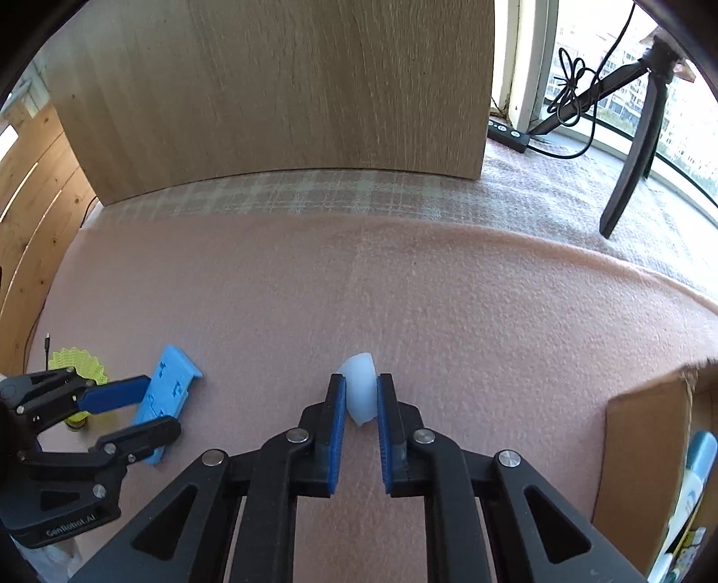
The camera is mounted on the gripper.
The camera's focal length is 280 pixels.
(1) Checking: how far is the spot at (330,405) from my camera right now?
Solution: Around 10 cm.
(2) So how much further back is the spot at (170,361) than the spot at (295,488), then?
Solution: 8 cm behind.
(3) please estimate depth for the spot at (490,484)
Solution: It's 6 cm away.
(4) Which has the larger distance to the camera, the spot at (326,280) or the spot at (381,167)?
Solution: The spot at (381,167), by depth.
